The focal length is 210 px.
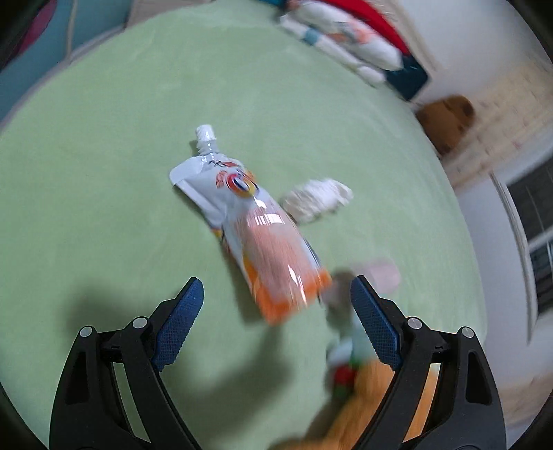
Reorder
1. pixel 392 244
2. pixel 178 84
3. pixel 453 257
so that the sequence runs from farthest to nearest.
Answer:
pixel 453 257 > pixel 392 244 > pixel 178 84

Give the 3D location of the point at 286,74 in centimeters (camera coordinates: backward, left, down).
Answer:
(-38.5, -1.8, -33.3)

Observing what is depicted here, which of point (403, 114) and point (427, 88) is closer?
point (403, 114)

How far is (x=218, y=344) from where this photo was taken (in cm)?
12.7

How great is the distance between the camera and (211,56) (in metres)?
0.274

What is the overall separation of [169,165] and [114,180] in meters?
0.051

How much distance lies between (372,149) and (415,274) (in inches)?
11.20

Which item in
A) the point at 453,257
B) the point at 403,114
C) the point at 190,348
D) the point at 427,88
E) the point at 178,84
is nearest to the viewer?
the point at 190,348

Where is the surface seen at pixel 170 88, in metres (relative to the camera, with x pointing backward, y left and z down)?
(-0.196, 0.131, -0.166)

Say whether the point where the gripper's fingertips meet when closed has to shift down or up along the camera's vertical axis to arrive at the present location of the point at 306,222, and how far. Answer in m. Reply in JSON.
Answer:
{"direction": "up", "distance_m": 0.038}

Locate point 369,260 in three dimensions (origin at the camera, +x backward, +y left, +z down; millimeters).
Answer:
(-251, -117, 45)

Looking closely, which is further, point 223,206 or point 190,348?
point 223,206

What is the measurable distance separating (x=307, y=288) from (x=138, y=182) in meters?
0.149

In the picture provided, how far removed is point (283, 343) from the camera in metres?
0.151

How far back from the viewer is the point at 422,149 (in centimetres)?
90.1

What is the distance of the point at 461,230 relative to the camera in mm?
749

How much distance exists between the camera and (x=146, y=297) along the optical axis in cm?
11.4

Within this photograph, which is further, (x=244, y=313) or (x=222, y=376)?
(x=244, y=313)

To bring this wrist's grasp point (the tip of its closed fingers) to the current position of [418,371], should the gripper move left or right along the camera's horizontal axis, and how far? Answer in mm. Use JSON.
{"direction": "right", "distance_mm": 44}

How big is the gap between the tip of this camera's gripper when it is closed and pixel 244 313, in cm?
4.2

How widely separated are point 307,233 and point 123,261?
0.547 ft

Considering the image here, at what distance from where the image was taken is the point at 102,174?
0.124 m

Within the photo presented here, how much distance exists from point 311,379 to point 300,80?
53.1cm

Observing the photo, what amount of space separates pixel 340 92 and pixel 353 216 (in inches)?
18.51

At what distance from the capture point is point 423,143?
3.448 ft

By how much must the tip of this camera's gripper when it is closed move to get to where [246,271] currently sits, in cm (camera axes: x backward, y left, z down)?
(-0.6, 2.0, -0.4)

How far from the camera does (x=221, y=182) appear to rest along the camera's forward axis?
15.0 centimetres
